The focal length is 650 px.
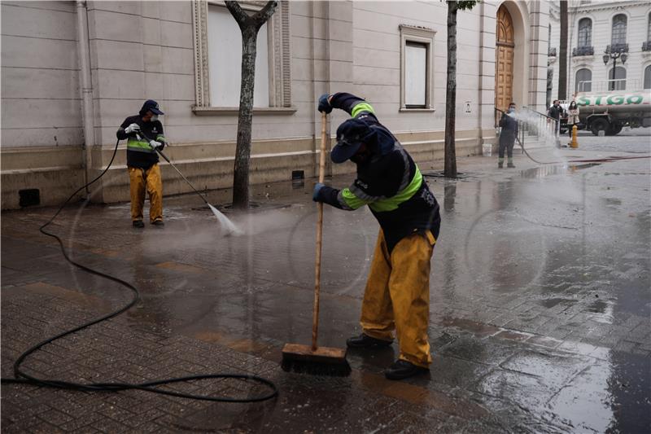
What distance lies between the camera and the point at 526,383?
3900mm

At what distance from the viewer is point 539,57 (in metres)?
24.1

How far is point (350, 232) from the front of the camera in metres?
8.85

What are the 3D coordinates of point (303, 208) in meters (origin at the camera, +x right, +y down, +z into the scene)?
(-0.37, -0.15, 11.16)

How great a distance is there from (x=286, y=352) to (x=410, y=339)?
785 mm

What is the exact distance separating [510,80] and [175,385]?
2283cm

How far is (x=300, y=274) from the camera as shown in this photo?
6.58m

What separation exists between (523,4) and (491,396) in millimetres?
22415

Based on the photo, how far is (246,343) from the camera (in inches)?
182

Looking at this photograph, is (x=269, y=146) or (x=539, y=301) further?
(x=269, y=146)

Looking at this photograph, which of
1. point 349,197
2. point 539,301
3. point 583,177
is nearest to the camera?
point 349,197

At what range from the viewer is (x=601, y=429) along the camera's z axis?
3.35 m

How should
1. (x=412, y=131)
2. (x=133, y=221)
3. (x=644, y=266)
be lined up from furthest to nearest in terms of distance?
1. (x=412, y=131)
2. (x=133, y=221)
3. (x=644, y=266)

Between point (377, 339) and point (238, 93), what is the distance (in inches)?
396

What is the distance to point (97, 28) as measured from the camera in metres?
11.0

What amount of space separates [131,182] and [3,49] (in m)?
3.42

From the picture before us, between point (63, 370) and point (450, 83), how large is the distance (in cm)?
1245

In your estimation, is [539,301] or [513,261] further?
[513,261]

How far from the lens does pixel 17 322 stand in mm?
5070

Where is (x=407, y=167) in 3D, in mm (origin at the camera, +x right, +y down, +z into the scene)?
(506, -307, 3996)

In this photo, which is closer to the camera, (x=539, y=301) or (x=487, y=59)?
(x=539, y=301)

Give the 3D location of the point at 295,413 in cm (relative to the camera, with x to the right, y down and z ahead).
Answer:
(-16, 108, 355)

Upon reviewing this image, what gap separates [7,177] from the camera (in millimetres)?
10453
